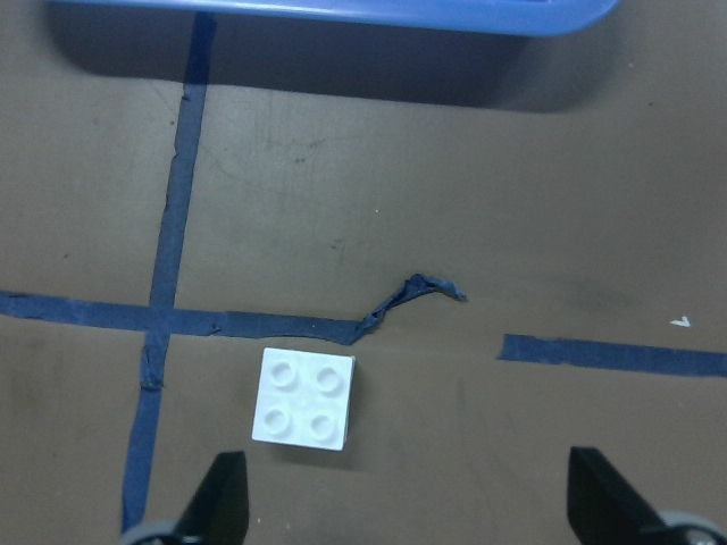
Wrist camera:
<question>Hey, is the white block within 2 cm of your fingertips right now? (yes/no)</question>
<answer>no</answer>
